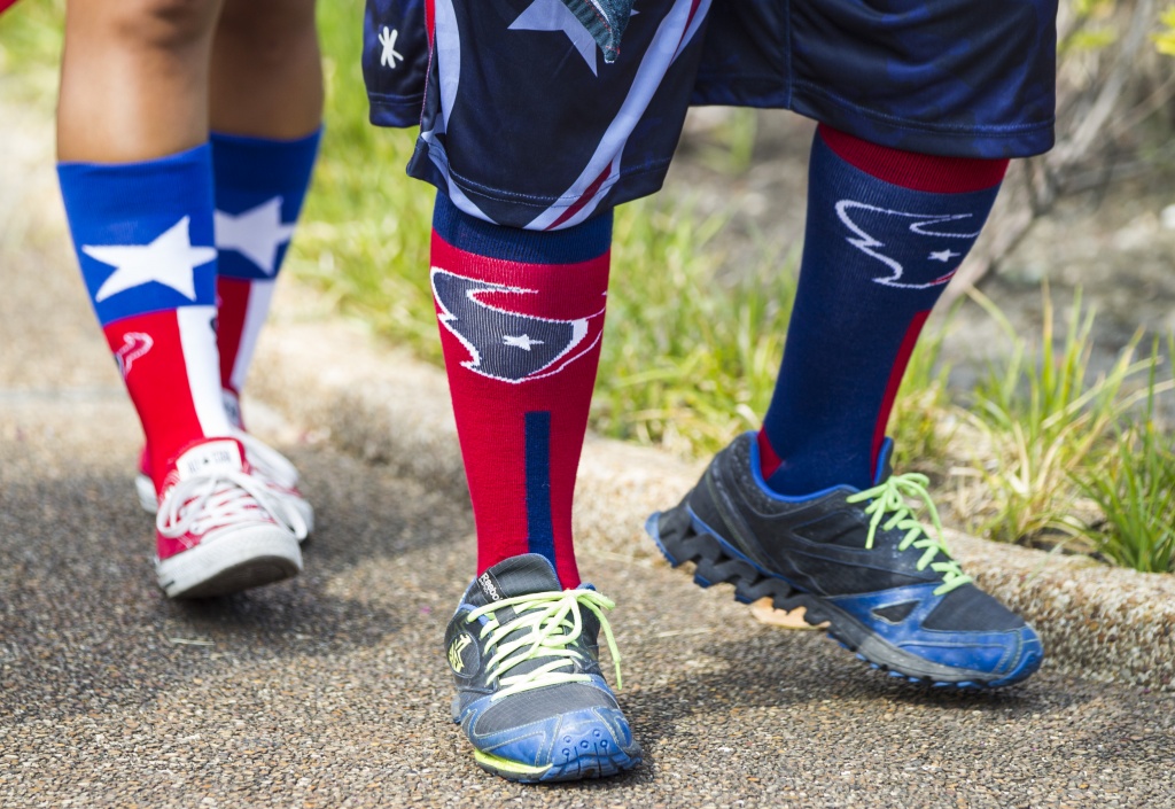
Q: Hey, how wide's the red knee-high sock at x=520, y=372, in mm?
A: Approximately 98 millimetres.
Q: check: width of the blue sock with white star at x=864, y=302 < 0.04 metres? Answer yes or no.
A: No.
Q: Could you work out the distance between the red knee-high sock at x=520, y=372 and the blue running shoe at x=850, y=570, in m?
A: I get 0.303 metres.
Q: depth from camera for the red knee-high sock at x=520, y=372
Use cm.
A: I'd say 128.1 centimetres.
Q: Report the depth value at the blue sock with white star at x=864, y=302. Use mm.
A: 1364 millimetres.
